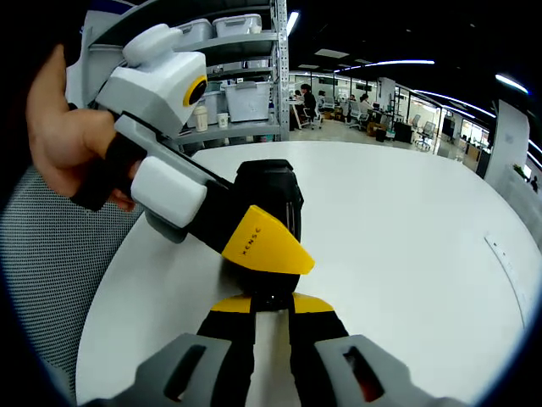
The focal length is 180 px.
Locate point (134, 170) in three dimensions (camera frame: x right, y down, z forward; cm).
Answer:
(-6.8, -1.9, 6.6)

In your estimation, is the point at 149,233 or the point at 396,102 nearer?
the point at 149,233

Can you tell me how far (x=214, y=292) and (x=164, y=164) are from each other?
0.112 m

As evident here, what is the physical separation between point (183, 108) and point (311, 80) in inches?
244.88

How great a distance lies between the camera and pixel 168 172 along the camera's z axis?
0.061 m

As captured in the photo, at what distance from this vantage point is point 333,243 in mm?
171

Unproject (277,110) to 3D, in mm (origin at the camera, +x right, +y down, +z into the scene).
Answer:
(19, -606, 980)

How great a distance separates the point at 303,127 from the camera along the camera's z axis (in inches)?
154.70

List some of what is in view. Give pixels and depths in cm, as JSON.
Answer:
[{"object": "case", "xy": [267, 198], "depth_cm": 10.5}]

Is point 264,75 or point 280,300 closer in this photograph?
point 280,300

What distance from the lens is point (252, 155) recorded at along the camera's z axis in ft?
1.290

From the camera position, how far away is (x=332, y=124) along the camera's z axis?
4.514 metres

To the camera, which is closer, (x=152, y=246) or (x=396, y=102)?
(x=152, y=246)

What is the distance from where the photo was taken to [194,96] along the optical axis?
104mm

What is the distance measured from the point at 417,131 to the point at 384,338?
230.82 inches

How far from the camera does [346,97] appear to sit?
4.680m

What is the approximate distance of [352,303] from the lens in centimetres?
11.8

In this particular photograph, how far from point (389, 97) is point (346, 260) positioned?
6112 millimetres
